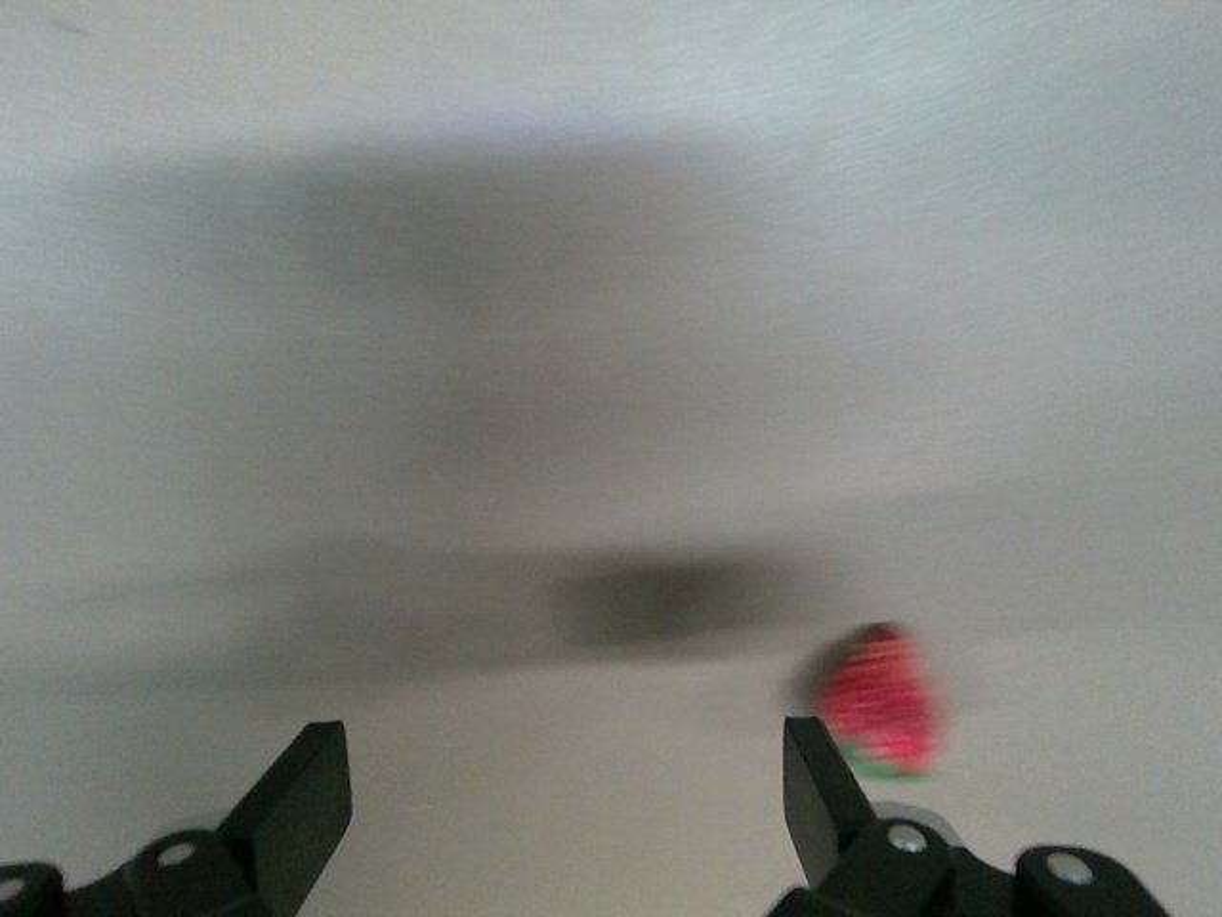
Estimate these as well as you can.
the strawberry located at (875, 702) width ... 2.9cm
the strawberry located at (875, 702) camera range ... 18.0cm
